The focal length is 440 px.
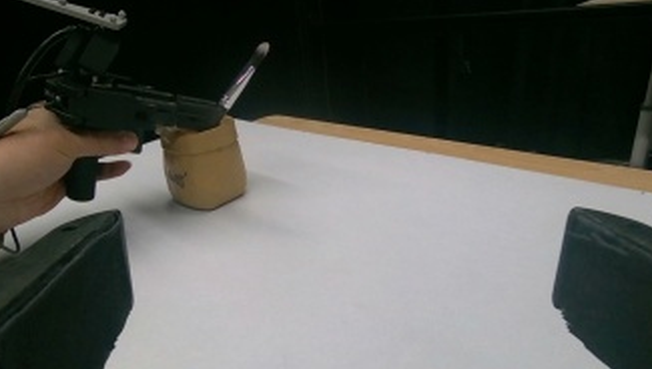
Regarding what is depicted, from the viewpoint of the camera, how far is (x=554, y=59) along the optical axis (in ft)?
6.187

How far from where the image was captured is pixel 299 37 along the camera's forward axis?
1.504 metres

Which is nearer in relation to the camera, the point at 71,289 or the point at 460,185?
the point at 71,289

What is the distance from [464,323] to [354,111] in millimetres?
1512

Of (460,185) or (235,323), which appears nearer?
(235,323)

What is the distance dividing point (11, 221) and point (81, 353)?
341mm

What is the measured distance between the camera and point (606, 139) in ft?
6.186

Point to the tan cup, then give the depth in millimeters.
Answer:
(203, 169), 397 millimeters

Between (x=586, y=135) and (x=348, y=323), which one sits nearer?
(x=348, y=323)

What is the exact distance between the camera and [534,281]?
276mm

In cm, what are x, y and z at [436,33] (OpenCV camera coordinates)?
(29.6, -40.9, 120.3)

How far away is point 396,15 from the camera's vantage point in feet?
5.181

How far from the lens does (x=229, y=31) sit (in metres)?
1.320

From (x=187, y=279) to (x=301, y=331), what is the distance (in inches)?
4.13

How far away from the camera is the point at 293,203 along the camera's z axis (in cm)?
40.9

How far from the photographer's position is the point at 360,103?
172.3cm

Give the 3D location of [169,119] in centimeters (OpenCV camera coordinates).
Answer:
(-13.3, -5.5, 36.5)

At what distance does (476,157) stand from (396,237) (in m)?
0.225
